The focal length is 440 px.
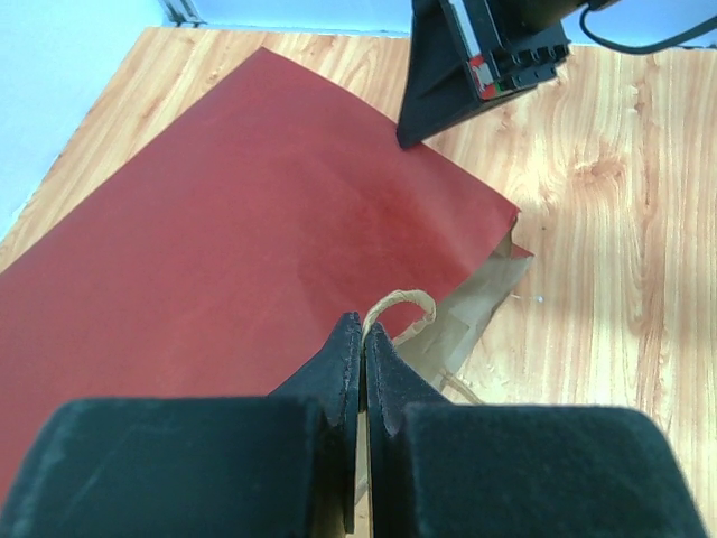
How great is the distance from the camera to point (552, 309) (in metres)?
0.34

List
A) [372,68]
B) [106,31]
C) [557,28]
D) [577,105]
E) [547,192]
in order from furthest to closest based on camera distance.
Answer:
1. [106,31]
2. [372,68]
3. [577,105]
4. [547,192]
5. [557,28]

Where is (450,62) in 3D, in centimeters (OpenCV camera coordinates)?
(4.6, -11.4, 23.5)

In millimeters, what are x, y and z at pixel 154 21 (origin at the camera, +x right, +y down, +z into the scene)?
(-299, -355, 612)

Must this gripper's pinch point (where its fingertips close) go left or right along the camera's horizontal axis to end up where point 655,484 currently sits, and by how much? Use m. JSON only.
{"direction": "right", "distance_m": 0.021}

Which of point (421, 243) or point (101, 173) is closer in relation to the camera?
point (421, 243)

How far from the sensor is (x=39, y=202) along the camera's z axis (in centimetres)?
49.2

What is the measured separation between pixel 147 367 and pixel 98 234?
0.12 m

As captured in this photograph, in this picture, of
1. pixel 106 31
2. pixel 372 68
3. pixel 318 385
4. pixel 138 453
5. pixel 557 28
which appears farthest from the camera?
pixel 106 31

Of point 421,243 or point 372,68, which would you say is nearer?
point 421,243

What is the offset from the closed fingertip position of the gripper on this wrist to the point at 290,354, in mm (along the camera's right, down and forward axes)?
(-39, 25, 82)

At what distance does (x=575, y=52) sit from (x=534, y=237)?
0.737 ft

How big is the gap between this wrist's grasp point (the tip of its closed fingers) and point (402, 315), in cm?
7.1

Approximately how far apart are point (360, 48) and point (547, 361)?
0.40m

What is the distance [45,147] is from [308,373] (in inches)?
22.55

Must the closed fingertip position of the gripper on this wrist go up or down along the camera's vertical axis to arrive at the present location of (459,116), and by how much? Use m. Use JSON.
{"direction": "up", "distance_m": 0.104}

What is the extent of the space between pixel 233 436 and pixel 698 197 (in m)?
0.44

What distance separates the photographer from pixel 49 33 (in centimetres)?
48.7

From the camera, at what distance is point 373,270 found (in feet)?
0.80

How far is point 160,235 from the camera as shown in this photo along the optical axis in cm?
29.2

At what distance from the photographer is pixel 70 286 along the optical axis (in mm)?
290

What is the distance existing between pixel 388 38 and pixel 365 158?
0.30 meters

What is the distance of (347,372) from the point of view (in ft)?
0.31

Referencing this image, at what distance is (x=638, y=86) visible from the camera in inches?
16.43

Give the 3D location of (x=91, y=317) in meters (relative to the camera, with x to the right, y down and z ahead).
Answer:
(-0.174, 0.028, 0.275)

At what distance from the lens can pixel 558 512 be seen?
0.097ft

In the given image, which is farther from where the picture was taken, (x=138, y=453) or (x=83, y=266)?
(x=83, y=266)
